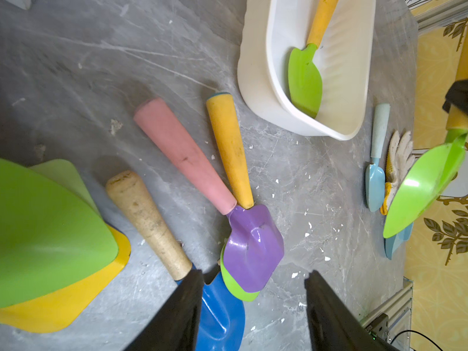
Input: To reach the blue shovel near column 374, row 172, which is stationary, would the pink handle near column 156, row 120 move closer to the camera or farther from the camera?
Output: farther
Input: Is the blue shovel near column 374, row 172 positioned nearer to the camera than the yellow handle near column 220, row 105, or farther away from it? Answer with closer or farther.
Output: farther
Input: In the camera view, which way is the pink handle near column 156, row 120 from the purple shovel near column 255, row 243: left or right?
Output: left
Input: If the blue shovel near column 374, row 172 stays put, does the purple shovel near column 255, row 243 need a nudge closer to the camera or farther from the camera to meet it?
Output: farther
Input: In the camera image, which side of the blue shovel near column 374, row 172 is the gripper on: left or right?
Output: left
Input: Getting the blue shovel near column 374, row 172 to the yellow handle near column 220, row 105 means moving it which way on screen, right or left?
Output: left
